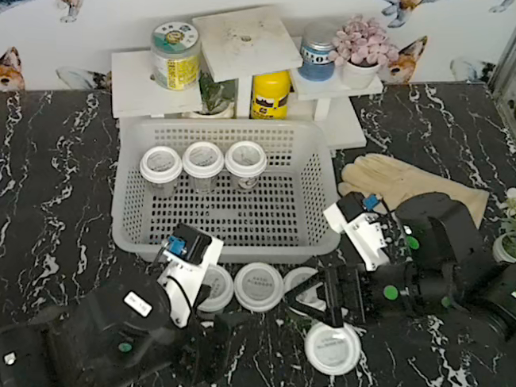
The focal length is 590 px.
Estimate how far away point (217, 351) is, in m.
0.579
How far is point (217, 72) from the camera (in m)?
0.948
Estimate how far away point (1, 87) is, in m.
1.262
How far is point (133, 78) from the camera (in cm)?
103.5
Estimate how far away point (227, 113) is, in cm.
108.5
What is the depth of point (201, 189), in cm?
105.4
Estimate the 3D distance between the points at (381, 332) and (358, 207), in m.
0.327
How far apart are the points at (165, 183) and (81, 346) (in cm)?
54.6
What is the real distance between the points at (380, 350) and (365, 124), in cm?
45.9
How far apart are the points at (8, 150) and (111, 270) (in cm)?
34.1
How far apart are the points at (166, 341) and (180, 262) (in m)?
0.076
